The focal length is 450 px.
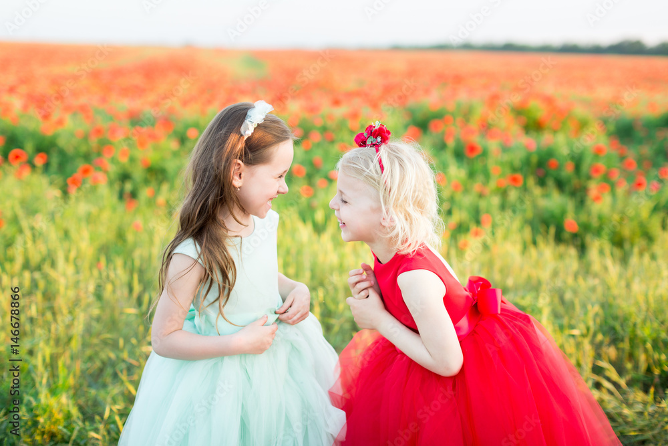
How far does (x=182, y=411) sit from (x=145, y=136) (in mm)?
3503

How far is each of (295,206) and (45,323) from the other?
79.6 inches

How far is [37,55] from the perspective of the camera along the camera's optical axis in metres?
12.1

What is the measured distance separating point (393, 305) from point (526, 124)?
6.43m

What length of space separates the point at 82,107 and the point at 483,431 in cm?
554

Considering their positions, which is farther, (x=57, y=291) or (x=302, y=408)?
(x=57, y=291)

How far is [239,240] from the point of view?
173 centimetres

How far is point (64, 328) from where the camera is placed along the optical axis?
8.50ft

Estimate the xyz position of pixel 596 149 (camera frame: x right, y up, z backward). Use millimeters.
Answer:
(2588, 725, -4441)

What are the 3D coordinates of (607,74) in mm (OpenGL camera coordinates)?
(8605, 4665, -14156)

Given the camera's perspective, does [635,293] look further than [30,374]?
Yes

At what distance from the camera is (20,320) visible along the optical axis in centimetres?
266

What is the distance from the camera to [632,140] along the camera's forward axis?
802 cm

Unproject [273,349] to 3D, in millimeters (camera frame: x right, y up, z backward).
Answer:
(-242, -506, -1803)

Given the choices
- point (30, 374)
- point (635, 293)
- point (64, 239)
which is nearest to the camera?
point (30, 374)

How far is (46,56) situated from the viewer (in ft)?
39.0

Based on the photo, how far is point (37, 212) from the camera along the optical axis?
3.80 meters

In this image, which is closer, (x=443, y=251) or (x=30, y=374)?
(x=30, y=374)

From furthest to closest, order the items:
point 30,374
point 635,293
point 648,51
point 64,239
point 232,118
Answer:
point 648,51 > point 64,239 > point 635,293 > point 30,374 > point 232,118

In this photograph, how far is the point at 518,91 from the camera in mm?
9047

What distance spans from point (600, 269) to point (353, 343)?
2.31 meters

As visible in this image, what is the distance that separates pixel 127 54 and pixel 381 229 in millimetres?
13867

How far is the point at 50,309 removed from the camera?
283cm
